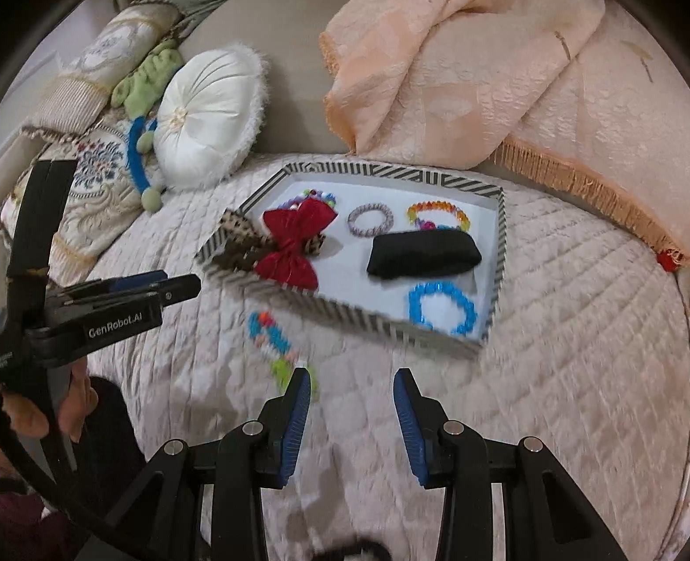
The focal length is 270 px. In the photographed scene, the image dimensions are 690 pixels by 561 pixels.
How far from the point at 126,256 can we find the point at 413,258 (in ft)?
1.883

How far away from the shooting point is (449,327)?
219 millimetres

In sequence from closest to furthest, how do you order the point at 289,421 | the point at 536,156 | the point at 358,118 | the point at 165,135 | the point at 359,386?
1. the point at 289,421
2. the point at 359,386
3. the point at 536,156
4. the point at 358,118
5. the point at 165,135

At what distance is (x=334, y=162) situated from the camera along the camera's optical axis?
0.381 meters

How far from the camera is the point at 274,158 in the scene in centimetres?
57.2

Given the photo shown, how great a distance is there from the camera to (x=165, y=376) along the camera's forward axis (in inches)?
9.18

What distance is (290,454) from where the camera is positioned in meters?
0.072

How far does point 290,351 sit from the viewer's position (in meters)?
0.232

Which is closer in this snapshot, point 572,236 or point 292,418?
point 292,418

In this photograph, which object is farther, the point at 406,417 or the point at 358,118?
the point at 358,118

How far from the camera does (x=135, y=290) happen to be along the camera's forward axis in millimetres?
128

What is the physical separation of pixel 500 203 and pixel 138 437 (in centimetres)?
49.4

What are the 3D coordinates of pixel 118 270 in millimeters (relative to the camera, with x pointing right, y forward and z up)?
(-469, 417, 35)

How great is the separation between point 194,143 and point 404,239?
49.9 cm

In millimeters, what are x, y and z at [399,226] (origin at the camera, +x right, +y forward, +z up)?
(64, 315, 65)

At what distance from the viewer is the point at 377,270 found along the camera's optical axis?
0.257 metres

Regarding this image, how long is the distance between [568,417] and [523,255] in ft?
0.594
